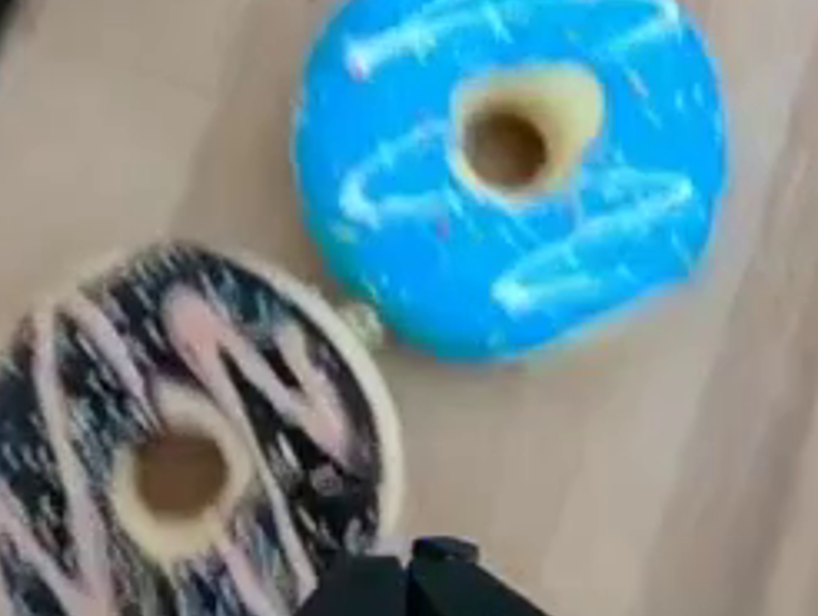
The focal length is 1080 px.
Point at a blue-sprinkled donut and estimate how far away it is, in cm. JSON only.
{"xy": [513, 94], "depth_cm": 19.5}
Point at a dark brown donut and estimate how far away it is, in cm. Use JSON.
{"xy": [174, 467], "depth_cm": 19.0}
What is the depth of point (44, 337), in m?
0.183
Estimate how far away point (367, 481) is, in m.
0.187
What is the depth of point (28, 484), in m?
0.182
